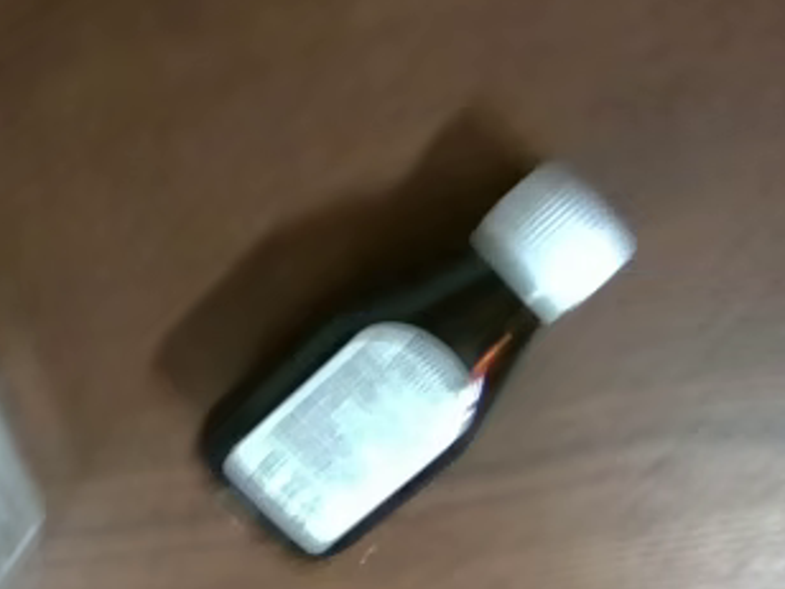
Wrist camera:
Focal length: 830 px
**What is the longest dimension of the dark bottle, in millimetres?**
roughly 110 mm

